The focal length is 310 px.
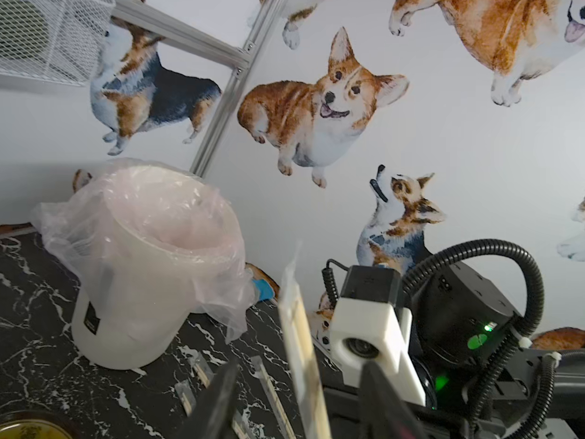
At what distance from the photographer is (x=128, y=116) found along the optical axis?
0.649m

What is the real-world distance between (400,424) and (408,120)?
66.7cm

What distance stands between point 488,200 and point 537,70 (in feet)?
0.762

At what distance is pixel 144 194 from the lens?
0.478m

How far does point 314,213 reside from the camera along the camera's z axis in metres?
0.788

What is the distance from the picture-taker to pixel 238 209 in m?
0.895

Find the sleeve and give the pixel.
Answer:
[301,364]

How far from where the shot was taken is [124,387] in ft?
1.586

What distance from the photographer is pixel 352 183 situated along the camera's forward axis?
0.729 m

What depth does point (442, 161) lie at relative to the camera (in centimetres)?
63.5

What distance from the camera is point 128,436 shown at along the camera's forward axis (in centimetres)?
44.1

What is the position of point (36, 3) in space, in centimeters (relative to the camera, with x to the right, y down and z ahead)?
(-27.4, -21.8, 33.2)

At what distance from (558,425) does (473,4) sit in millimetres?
643

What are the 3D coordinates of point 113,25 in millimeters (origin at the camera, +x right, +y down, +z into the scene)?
(-299, -304, 518)

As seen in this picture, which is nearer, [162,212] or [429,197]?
[162,212]

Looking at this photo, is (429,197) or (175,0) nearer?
(175,0)

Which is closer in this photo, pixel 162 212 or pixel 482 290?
pixel 482 290

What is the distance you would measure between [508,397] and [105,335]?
47.4cm
